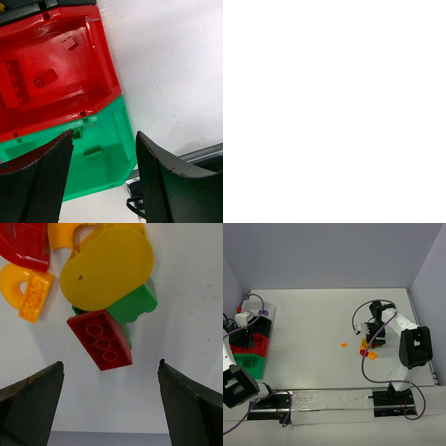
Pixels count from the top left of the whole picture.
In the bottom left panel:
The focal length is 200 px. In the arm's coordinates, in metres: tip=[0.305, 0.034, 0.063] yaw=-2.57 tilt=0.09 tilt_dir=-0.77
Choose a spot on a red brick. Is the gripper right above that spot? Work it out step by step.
Red brick: at (100, 345)
Spot straight below the gripper: (111, 345)
Error right in the picture: about -0.008 m
Error up in the picture: about 0.000 m
Picture right, in the arm's axes = (cos(yaw), sin(yaw)) = (cos(-2.57), sin(-2.57)) = (-0.841, -0.541)
Picture up, in the arm's axes = (-sin(yaw), cos(yaw)) = (0.541, -0.841)
Move = error right * picture right + error up * picture up = -0.008 * (-0.841, -0.541) + 0.000 * (0.541, -0.841) = (0.007, 0.004) m
Target = tip + move = (0.305, 0.034) + (0.007, 0.004) = (0.312, 0.038) m
Distance to move = sqrt(0.007^2 + 0.004^2) = 0.008 m
Lined up (within 0.02 m)? 0.008 < 0.02, so yes
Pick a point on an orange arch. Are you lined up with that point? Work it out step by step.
Orange arch: at (28, 288)
Spot straight below the gripper: (111, 345)
Error right in the picture: about -0.064 m
Error up in the picture: about 0.041 m
Picture right, in the arm's axes = (cos(yaw), sin(yaw)) = (cos(-2.57), sin(-2.57)) = (-0.841, -0.541)
Picture up, in the arm's axes = (-sin(yaw), cos(yaw)) = (0.541, -0.841)
Move = error right * picture right + error up * picture up = -0.064 * (-0.841, -0.541) + 0.041 * (0.541, -0.841) = (0.076, 0.000) m
Target = tip + move = (0.305, 0.034) + (0.076, 0.000) = (0.381, 0.034) m
Distance to move = sqrt(0.076^2 + 0.000^2) = 0.076 m
Lined up (within 0.02 m)? 0.076 >= 0.02, so no
